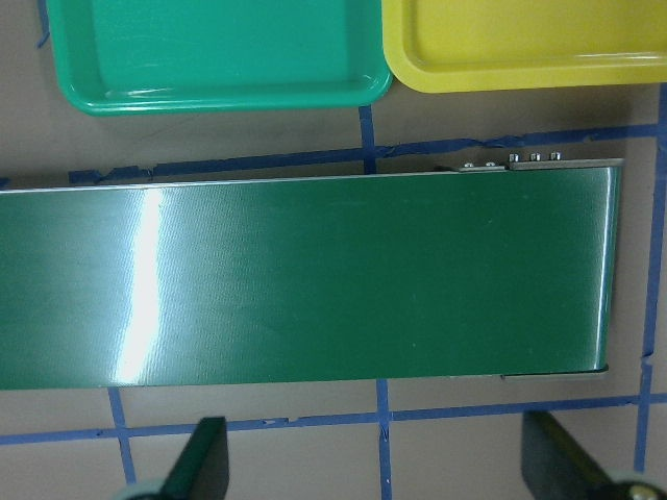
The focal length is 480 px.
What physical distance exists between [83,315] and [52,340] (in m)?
0.033

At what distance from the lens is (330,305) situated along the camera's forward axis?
0.350 m

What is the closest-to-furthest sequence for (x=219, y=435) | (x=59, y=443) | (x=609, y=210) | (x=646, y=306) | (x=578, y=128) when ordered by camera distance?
(x=219, y=435), (x=609, y=210), (x=578, y=128), (x=646, y=306), (x=59, y=443)

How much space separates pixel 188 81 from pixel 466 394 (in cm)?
35.8

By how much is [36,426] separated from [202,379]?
0.714ft

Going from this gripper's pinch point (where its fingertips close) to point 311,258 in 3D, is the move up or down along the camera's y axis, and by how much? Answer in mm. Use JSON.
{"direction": "up", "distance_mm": 51}

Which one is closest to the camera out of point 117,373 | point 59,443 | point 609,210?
point 609,210

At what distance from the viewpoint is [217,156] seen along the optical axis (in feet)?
1.301

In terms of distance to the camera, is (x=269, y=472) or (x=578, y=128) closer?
(x=578, y=128)

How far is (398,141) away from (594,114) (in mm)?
156

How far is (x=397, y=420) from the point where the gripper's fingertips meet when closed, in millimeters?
308

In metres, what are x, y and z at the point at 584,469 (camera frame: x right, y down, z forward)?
(0.057, 0.050, 0.111)

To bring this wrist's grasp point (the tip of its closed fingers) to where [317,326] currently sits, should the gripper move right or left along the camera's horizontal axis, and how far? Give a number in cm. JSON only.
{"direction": "left", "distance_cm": 2.5}

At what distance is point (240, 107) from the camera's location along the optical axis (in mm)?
363

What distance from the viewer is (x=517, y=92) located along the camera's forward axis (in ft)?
1.252

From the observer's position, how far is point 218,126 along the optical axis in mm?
391

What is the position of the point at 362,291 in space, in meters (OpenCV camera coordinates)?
(0.019, 0.029, 0.348)

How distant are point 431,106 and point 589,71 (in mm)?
114

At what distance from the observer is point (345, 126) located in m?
0.390

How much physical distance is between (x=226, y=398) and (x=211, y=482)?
0.335 metres

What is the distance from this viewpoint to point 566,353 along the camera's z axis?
355 millimetres

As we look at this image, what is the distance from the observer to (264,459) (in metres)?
0.460

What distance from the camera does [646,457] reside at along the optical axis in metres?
0.454

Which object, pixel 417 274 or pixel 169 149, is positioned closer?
pixel 417 274

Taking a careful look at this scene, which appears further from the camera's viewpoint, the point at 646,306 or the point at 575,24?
the point at 646,306

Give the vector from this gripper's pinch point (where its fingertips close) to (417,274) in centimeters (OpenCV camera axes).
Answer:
(4.6, -4.0, 18.4)

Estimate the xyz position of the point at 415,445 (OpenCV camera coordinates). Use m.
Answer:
(0.074, 0.183, 0.454)
